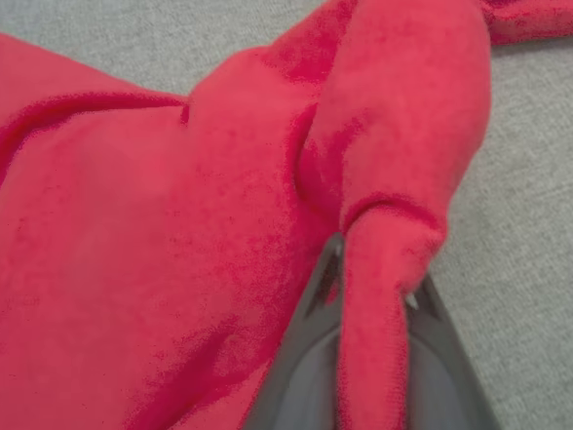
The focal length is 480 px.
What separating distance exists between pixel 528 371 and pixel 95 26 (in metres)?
0.213

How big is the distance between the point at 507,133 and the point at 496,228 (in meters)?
0.040

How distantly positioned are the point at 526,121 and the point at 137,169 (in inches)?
5.10

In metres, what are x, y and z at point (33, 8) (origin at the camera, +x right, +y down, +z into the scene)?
(-0.114, -0.094, 0.230)

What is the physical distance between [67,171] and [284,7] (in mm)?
123

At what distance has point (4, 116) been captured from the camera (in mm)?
146

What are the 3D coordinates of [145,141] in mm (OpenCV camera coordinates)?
(-38, -20, 138)

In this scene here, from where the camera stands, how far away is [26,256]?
131 millimetres

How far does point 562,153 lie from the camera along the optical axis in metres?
0.153

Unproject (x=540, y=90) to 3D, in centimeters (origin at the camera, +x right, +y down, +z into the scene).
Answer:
(9.5, -4.7, 17.0)

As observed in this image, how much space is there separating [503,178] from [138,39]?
157 mm

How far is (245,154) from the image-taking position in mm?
123

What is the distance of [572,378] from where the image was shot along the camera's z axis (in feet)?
0.386

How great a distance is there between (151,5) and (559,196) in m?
0.188

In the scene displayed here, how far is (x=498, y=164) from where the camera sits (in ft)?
0.510

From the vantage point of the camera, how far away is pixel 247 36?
204 millimetres

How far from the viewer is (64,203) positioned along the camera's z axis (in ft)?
0.442

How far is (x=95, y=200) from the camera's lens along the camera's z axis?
0.131 metres
